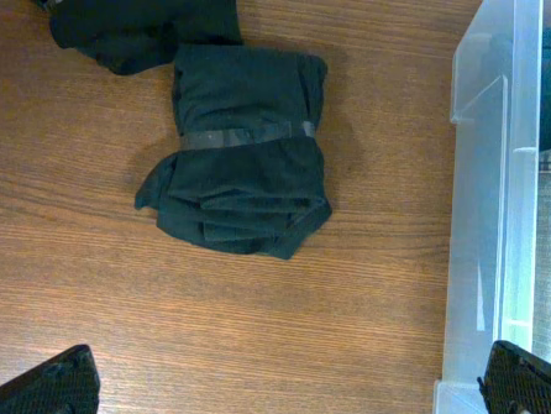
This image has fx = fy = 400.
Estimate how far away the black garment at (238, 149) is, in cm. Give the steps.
True size ≈ 15.2 cm
Edge pixels: (228, 251), (249, 48)
Size in the image = √((249 − 228)² + (251 − 48)²) = 204 px
Distance from the camera = focal length × true size ÷ size in the image = 400 × 15.2 ÷ 204 = 29.8 cm
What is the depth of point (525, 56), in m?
0.197
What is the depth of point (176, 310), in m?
0.315
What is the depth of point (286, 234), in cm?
29.8
